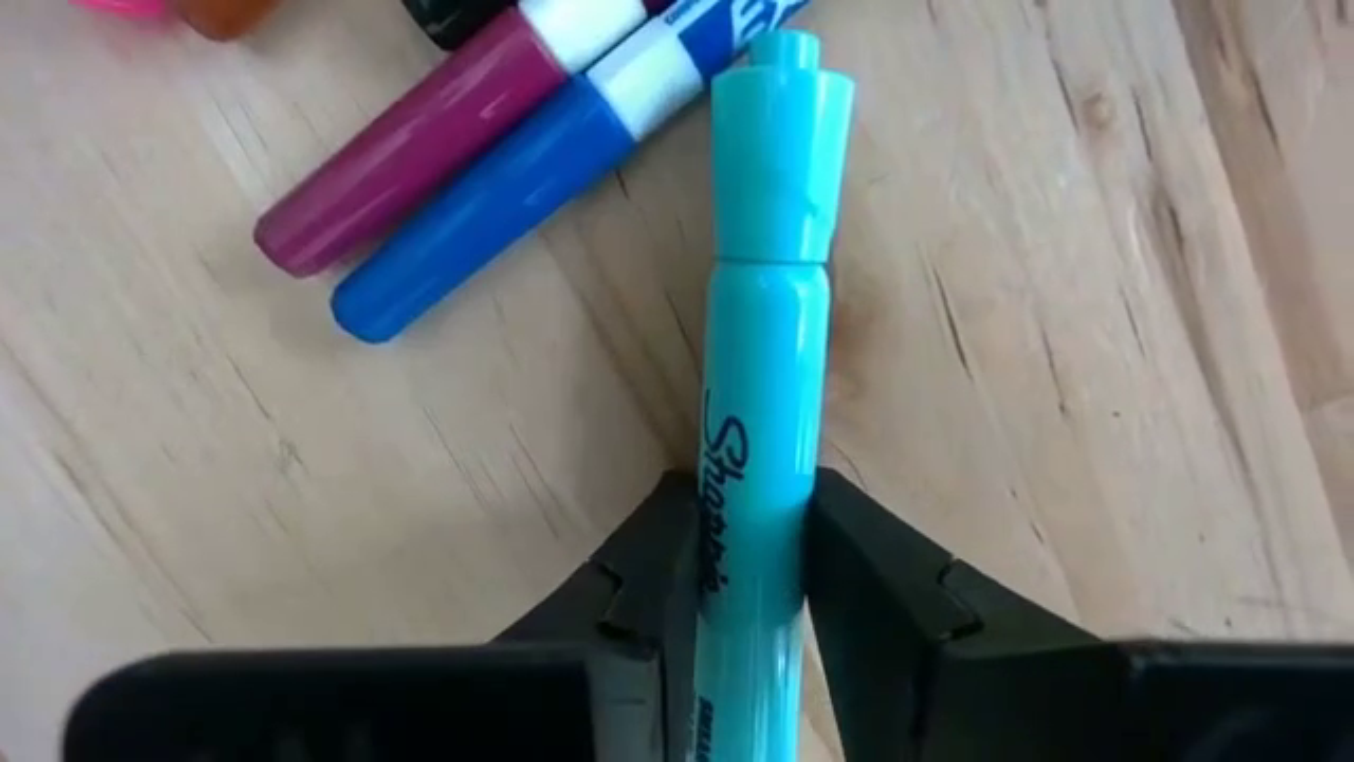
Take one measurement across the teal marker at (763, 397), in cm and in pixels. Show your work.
Real span ≈ 1.4 cm
Endpoints: (706, 395), (822, 400)
Apparent span = sqrt((822 - 706)^2 + (400 - 395)^2) = 116 px
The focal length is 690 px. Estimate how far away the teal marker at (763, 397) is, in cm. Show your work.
Depth = focal length * real span / apparent span = 690 * 1.4 / 116 = 8.3 cm
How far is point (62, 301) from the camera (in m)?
0.09
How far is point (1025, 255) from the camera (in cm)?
9.5
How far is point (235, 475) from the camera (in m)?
0.10
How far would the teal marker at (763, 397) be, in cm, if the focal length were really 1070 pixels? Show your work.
Depth = focal length * real span / apparent span = 1070 * 1.4 / 116 = 12.9 cm
